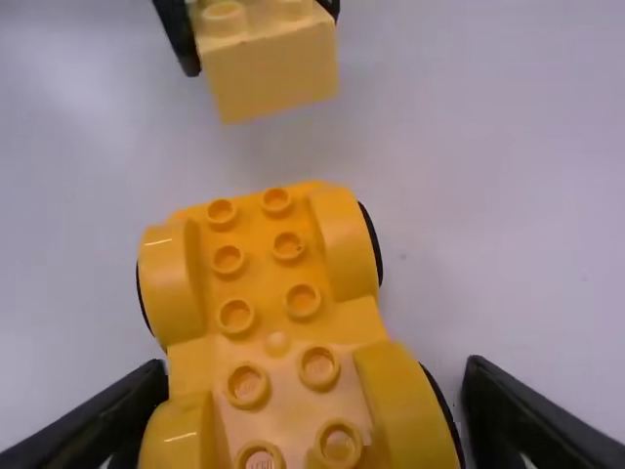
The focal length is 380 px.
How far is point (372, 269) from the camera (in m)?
0.096
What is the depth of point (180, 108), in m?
0.175
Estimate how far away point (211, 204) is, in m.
0.109
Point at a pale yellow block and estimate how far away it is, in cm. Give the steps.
Location: (272, 73)
Opposite edges: (200, 61), (337, 61)
Apparent span = 337 - 200 = 137 px
Real span ≈ 3.4 cm
Depth = focal length * real span / apparent span = 380 * 3.4 / 137 = 9.4 cm
